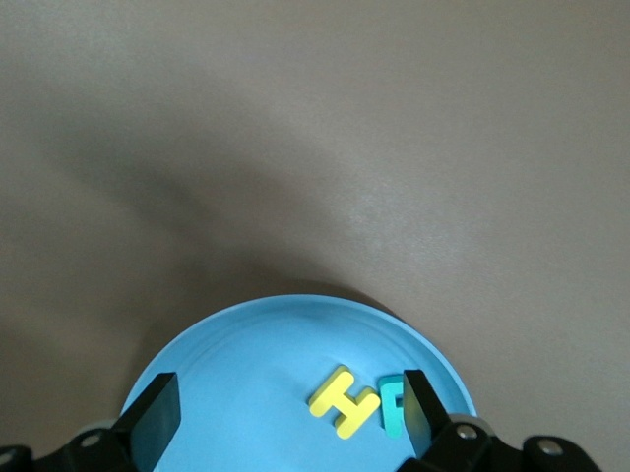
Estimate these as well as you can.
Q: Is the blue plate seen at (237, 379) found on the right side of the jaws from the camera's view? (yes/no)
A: no
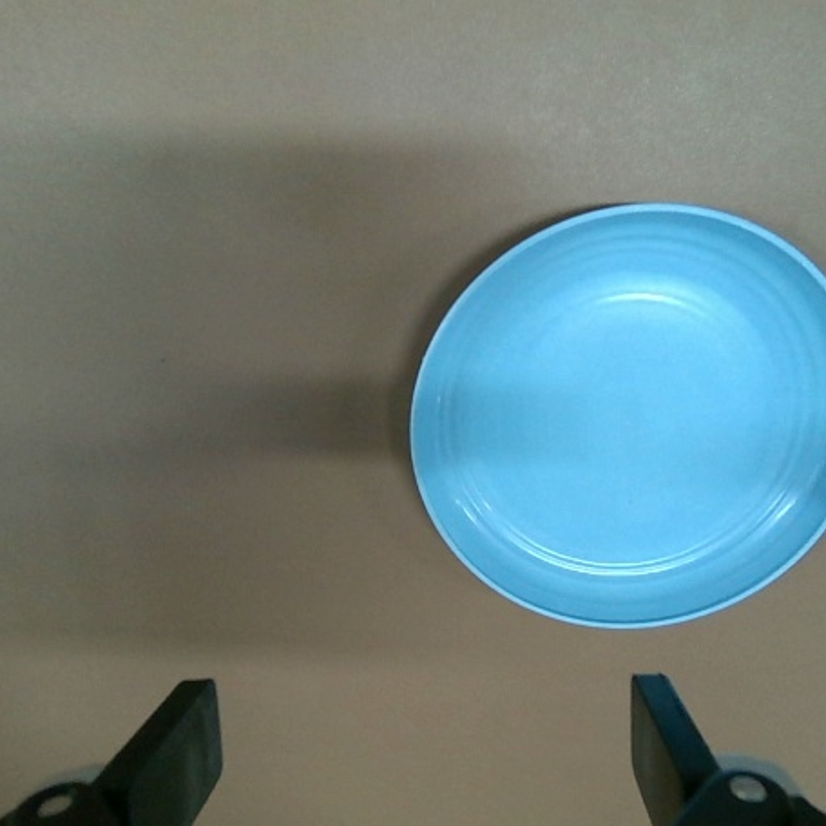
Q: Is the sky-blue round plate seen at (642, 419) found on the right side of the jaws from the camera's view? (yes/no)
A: yes
